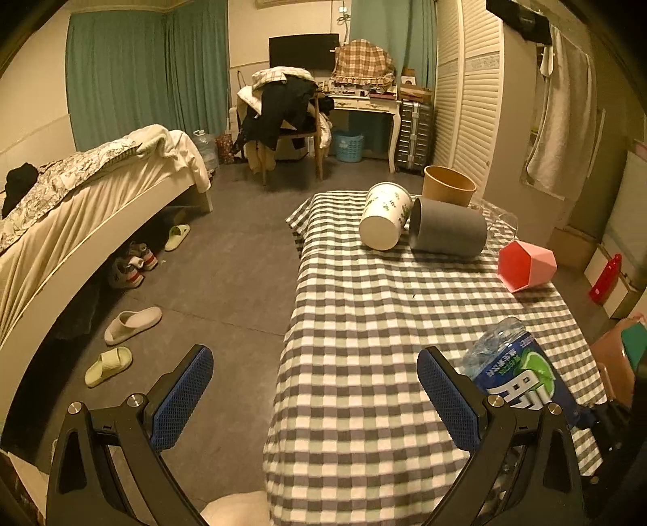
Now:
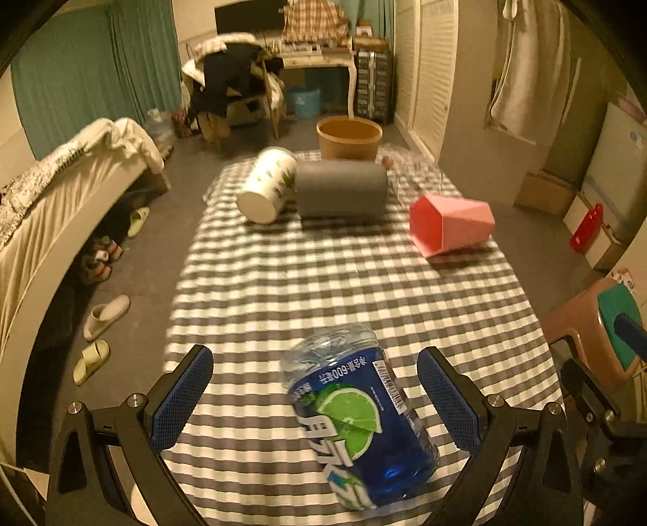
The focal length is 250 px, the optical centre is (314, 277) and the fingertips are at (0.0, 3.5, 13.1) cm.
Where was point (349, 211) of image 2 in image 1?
[449, 249]
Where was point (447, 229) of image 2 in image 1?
[533, 269]
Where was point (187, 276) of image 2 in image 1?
[311, 289]
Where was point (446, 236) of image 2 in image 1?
[532, 274]
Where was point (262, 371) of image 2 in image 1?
[412, 381]
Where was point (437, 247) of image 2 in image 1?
[523, 284]
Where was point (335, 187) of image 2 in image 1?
[452, 226]
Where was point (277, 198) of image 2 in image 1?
[400, 227]
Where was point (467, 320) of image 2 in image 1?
[545, 341]
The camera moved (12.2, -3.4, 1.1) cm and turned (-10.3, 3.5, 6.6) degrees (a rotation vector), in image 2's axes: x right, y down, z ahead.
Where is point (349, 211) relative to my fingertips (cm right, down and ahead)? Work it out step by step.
Match in image 1: (449, 249)
Lens distortion: too large to triangulate
Depth by eye ≈ 27.5 cm
Right of the camera ≈ 4.0 cm
Down from the camera ≈ -7.4 cm
From the fingertips = (right, down, depth) − fingertips = (4.0, -7.4, 27.5) − (0.0, 3.5, 13.1) = (4.0, -10.9, 14.4) cm
Between the fingers? no
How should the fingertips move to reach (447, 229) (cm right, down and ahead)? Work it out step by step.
Match in image 1: (533, 269)
Lens distortion: too large to triangulate
Depth by eye ≈ 21.8 cm
Right of the camera ≈ 13.2 cm
Down from the camera ≈ -4.7 cm
From the fingertips = (right, down, depth) − fingertips = (13.2, -4.7, 21.8) − (0.0, 3.5, 13.1) = (13.2, -8.2, 8.7) cm
Between the fingers? no
